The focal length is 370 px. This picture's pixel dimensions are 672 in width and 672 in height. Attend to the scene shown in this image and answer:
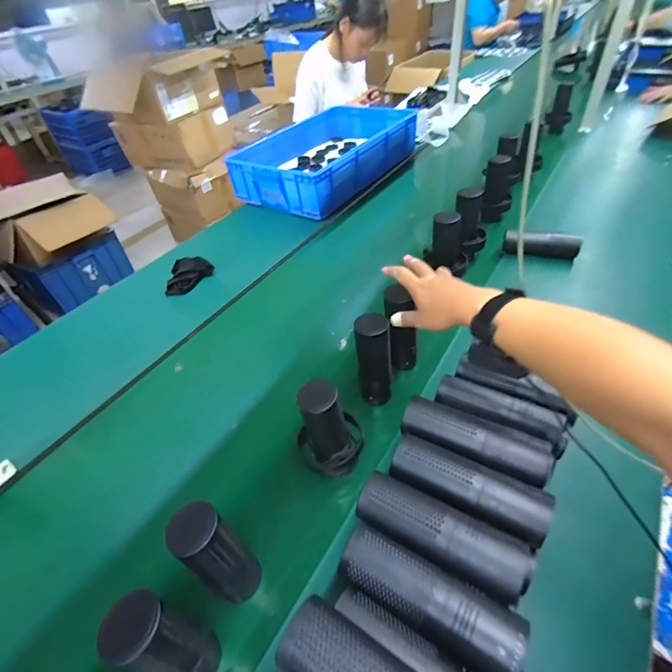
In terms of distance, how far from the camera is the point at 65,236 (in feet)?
6.382

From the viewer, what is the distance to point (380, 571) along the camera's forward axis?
13.80 inches

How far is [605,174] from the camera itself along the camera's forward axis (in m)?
1.289

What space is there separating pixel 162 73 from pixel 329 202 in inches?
56.82

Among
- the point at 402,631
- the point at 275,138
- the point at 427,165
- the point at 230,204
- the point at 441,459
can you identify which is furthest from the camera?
the point at 230,204

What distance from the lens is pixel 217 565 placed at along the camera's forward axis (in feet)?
1.351

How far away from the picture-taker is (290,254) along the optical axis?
42.23 inches

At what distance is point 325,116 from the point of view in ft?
4.947

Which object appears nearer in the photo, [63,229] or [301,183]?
[301,183]

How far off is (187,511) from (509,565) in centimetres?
31.6

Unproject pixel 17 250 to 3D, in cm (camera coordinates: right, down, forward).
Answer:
(-159.2, -42.5, 187.0)

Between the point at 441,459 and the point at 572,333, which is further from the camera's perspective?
the point at 441,459

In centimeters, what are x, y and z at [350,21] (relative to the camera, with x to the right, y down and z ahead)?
(6.0, -126.1, 150.2)

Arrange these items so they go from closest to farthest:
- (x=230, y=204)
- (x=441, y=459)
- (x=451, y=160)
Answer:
(x=441, y=459)
(x=451, y=160)
(x=230, y=204)

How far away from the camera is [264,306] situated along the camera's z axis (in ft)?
3.337

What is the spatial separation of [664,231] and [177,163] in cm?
229.9

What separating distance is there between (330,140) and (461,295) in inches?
54.76

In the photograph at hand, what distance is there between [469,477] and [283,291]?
763 mm

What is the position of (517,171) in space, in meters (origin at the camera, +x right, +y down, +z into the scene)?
(0.583, -0.528, 1.201)

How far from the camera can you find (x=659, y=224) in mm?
1024

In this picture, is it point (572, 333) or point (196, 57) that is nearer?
point (572, 333)

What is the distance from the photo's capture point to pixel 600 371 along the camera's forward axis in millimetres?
323

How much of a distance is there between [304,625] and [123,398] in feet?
1.925
